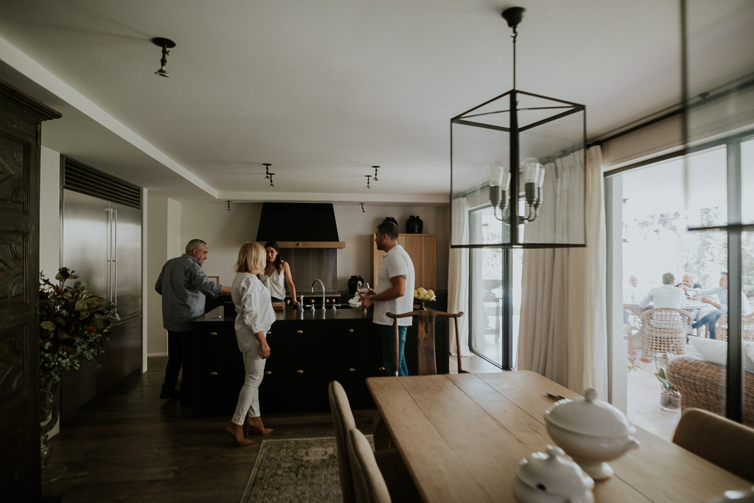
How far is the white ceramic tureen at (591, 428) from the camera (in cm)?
129.4
